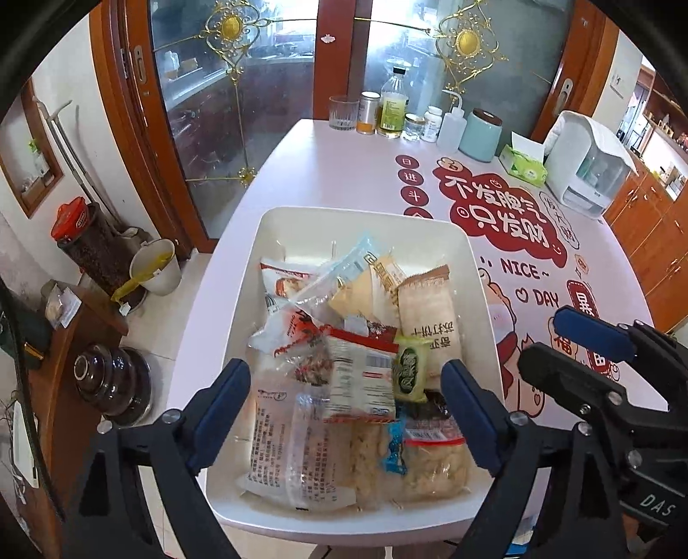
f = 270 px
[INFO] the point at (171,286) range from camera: 1.10m
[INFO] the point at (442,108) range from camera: 0.58m
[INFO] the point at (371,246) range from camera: 0.31m
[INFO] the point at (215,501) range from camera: 0.13m
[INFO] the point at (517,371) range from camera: 0.29m
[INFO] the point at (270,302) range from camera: 0.28m
